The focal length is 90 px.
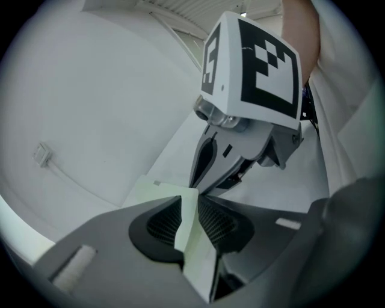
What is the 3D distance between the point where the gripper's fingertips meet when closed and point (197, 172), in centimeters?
3.4

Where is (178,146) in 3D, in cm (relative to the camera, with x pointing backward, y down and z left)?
(-42.5, -2.4, 6.0)

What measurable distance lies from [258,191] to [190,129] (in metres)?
0.39

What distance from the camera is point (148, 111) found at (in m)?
0.54

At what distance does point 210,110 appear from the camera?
0.10 metres

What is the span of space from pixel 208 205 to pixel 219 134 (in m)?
0.08

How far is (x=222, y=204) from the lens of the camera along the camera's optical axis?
0.06 meters

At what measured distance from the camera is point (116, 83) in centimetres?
38.0

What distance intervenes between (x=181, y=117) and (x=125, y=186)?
2.166ft

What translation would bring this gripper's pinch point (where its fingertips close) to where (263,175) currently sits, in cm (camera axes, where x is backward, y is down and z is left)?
(-3.8, -0.6, -13.8)

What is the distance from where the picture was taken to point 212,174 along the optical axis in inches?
4.14

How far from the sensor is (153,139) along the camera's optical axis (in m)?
0.56

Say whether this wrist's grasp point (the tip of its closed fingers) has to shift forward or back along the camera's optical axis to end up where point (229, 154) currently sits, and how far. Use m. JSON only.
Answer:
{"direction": "back", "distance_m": 0.019}

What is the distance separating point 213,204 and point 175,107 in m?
0.80

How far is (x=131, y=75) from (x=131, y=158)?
1.870 feet

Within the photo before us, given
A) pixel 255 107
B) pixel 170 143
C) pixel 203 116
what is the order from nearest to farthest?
pixel 255 107 < pixel 203 116 < pixel 170 143

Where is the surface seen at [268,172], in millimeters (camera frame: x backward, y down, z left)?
(-145, 42, -156)

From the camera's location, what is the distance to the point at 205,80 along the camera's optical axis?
9.0 centimetres

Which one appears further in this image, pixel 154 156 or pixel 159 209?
pixel 154 156

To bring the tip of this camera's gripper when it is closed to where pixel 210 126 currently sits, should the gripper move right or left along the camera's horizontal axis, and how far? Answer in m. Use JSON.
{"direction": "right", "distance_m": 0.022}

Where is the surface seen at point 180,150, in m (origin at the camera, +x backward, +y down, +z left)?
(-0.388, -0.006, 0.042)

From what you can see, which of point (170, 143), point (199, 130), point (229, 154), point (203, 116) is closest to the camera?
point (229, 154)

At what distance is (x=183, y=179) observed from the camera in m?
0.27

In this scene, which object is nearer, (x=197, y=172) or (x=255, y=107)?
(x=255, y=107)

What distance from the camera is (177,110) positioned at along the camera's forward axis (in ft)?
2.40

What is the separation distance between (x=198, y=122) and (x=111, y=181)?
0.55m

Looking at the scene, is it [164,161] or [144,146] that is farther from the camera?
[144,146]
